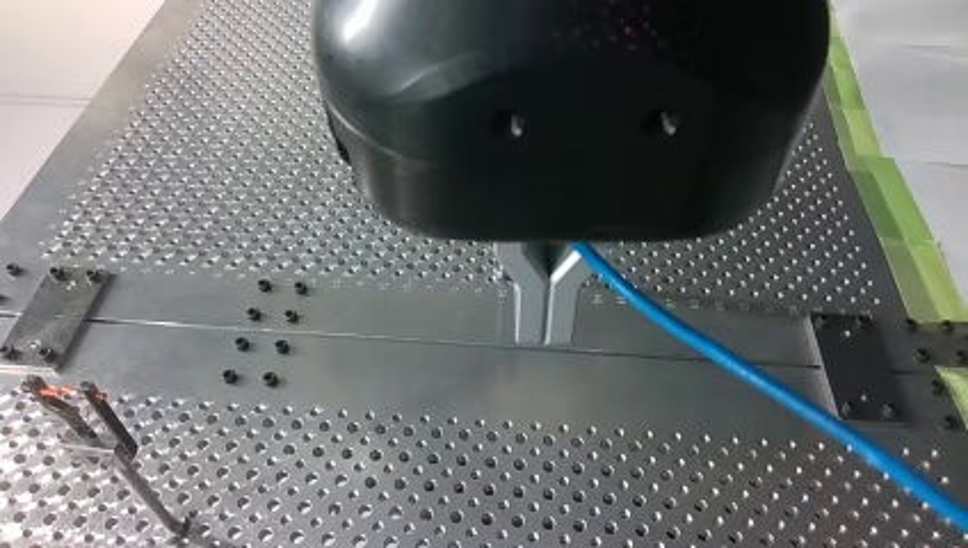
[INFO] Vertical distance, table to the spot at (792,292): 0.0 inches
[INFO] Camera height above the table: 17.3 inches
